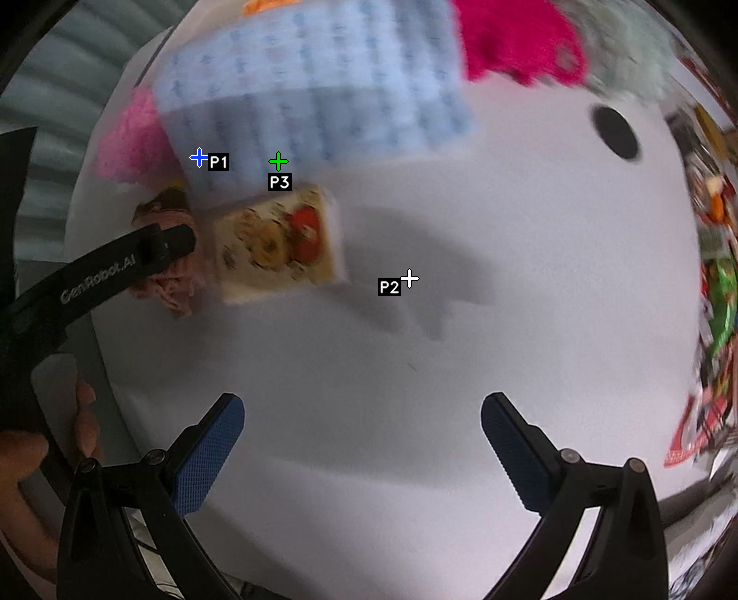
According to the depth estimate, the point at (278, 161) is 14.5 centimeters from the camera.
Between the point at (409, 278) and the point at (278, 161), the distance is 10.3 centimeters.
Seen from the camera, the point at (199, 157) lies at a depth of 13.7 centimeters.
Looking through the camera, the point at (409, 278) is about 14.1 centimeters away.
